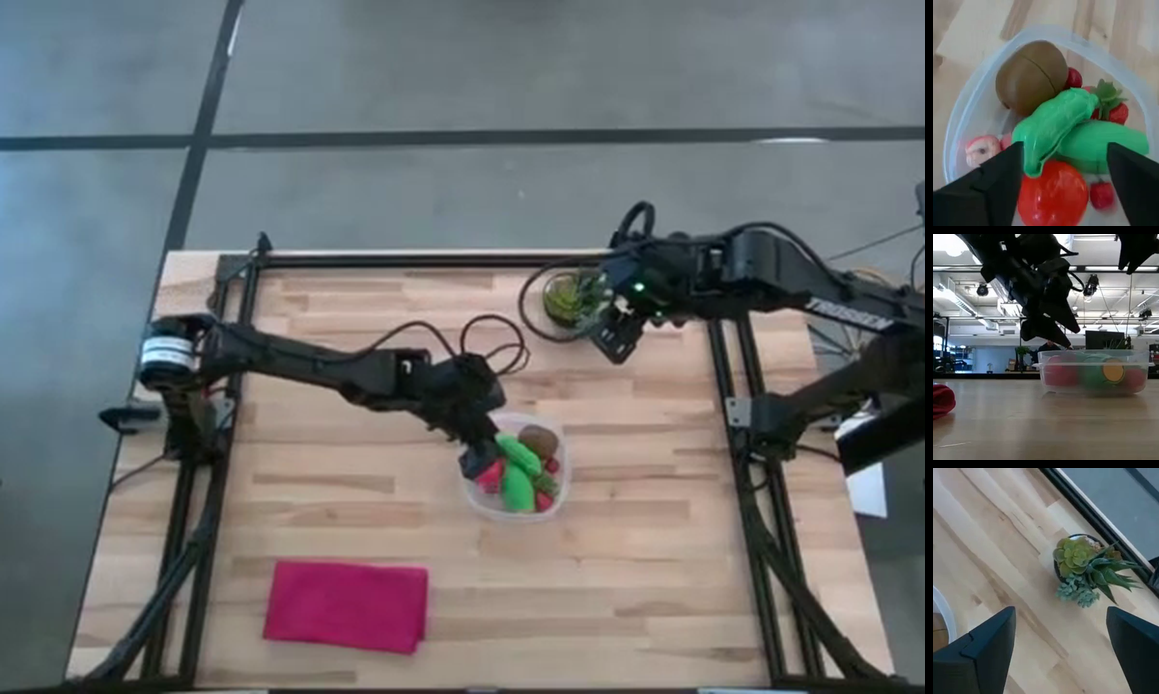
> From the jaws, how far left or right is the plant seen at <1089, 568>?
right 55 mm
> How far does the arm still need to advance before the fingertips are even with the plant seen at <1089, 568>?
215 mm
